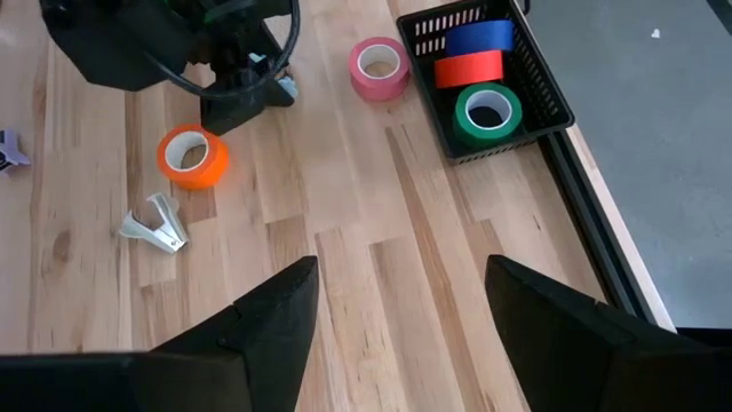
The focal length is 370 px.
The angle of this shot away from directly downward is 19°.
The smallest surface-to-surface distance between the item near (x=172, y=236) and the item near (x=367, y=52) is 20.8 centimetres.
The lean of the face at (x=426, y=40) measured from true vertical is 12°.
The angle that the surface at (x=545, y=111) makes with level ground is 82°.
